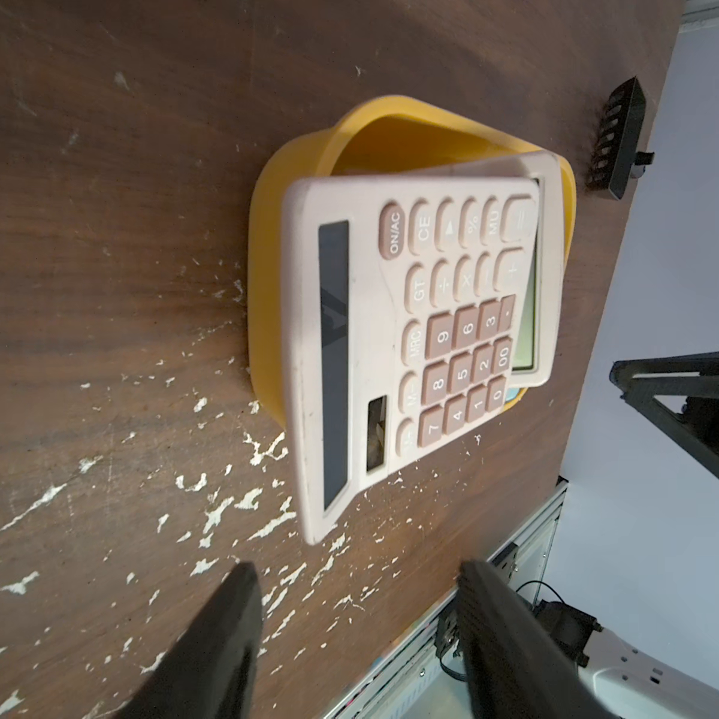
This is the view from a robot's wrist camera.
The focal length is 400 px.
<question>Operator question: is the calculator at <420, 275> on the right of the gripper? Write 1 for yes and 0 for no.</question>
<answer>1</answer>
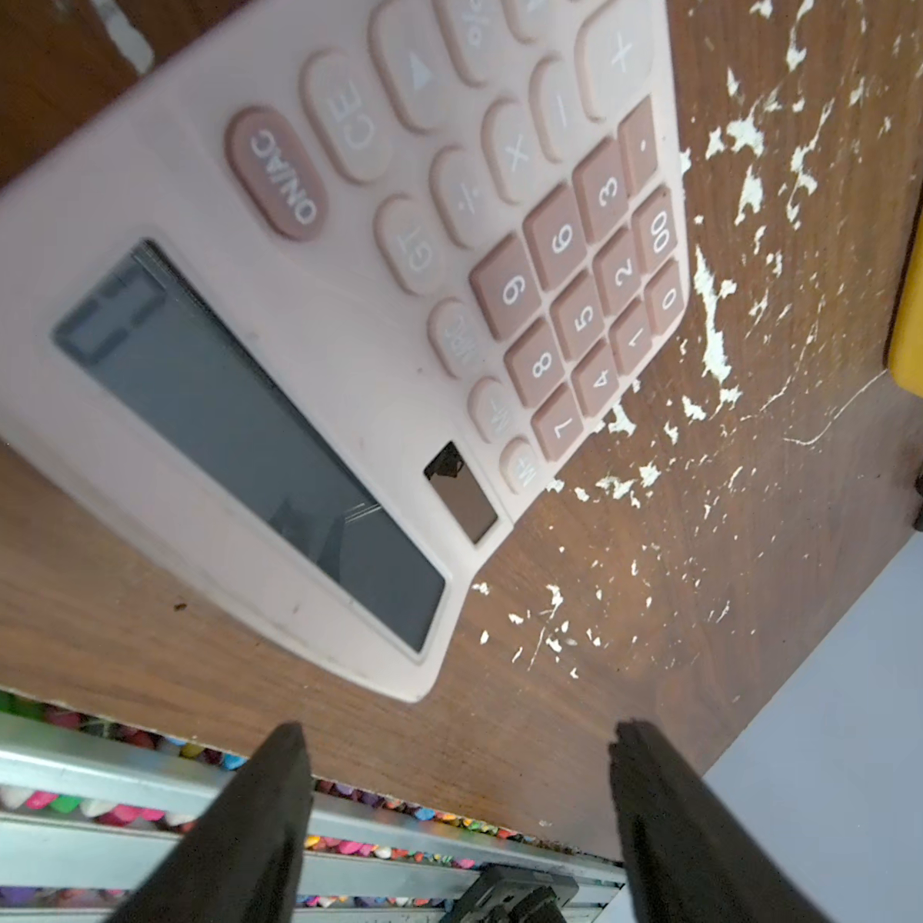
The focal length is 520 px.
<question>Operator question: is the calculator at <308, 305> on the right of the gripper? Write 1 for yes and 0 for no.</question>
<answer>0</answer>
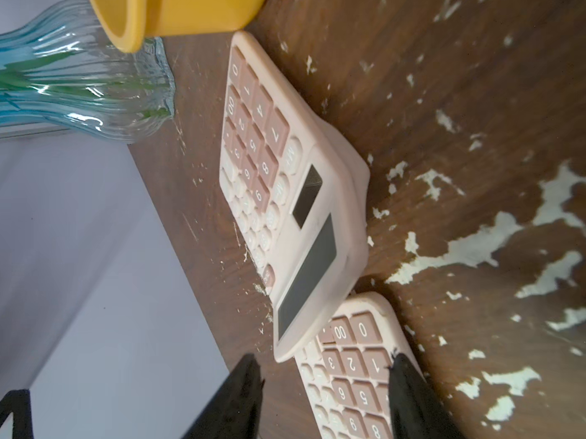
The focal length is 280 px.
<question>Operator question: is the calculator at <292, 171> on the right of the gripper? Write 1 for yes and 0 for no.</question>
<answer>0</answer>
